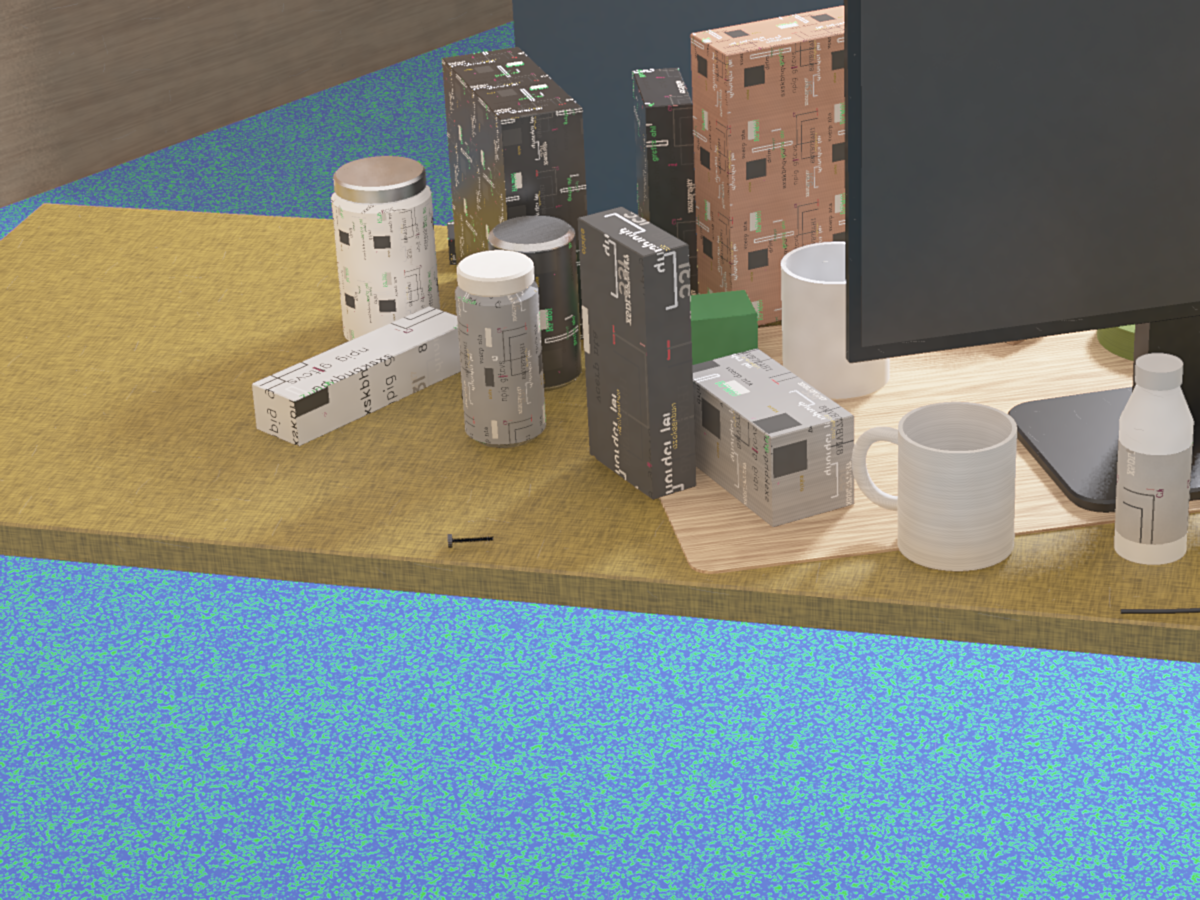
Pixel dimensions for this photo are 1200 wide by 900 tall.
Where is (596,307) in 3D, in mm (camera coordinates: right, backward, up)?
(-2, -1958, 100)

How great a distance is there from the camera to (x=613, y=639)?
3.01 metres

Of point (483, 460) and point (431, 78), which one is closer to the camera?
point (483, 460)

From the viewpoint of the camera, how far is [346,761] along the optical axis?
2.82m

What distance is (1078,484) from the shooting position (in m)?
1.93

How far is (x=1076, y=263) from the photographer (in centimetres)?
191.5

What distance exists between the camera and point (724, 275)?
2.21 m

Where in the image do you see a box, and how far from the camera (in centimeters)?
(772, 438), 188.6 centimeters

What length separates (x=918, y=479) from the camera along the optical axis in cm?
183.3

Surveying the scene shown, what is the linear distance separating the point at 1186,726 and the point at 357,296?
1.07 meters

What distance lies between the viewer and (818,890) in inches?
101.69

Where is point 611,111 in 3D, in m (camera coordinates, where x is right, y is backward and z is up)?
(0.015, -3.671, 0.446)

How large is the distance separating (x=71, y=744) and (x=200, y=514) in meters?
0.96

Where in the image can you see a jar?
(383,242)

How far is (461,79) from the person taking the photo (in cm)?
221.1

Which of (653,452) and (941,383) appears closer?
(653,452)

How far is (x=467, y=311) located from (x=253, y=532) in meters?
0.22

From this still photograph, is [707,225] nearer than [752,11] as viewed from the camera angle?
Yes

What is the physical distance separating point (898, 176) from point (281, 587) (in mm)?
1451
